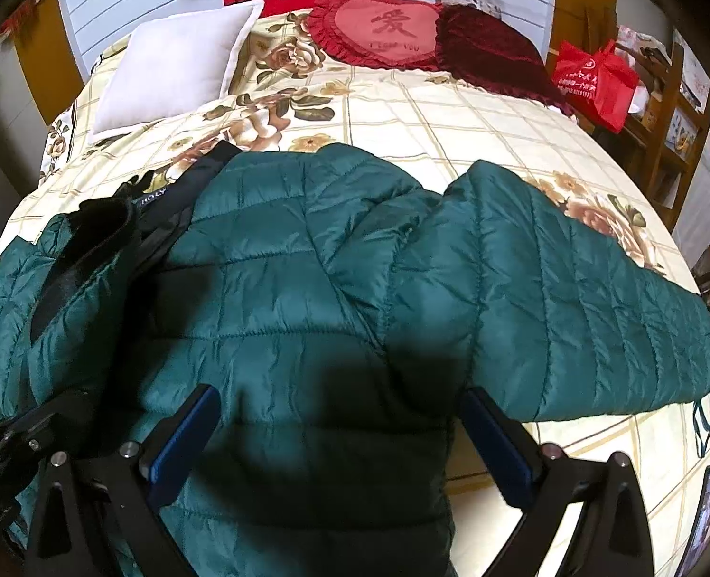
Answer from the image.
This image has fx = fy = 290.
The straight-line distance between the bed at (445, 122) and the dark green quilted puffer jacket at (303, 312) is 14 inches.
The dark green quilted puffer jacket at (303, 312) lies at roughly 6 inches from the camera.
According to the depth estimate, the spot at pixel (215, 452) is 5 inches from the camera.
